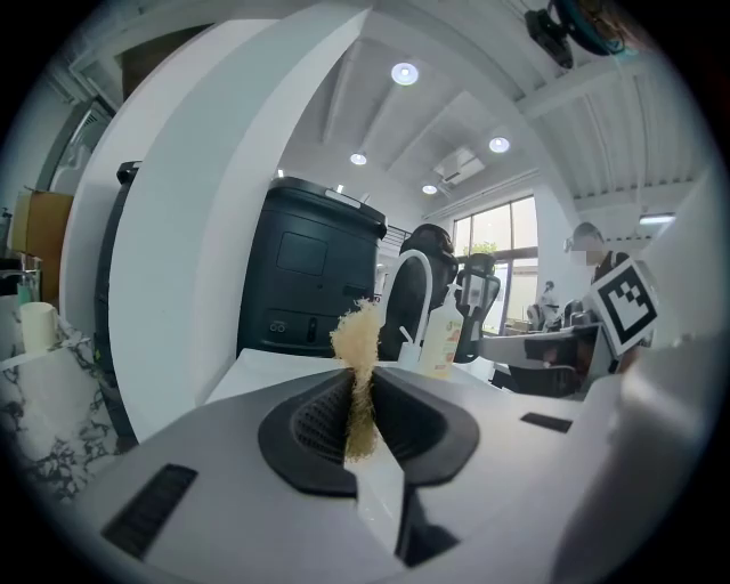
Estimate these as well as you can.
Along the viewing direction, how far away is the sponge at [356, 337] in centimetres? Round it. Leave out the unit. 11
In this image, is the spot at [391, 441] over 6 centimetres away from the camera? yes
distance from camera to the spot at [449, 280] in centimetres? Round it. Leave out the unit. 101
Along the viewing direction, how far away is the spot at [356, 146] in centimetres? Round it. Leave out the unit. 470
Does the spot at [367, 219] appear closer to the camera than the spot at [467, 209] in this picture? yes
